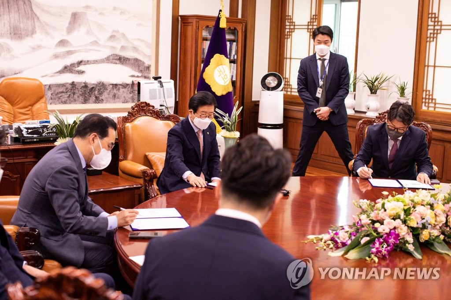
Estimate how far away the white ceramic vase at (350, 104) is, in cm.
694.1
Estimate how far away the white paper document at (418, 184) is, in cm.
326.4
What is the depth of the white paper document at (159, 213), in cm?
250.0
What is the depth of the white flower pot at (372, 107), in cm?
667.6
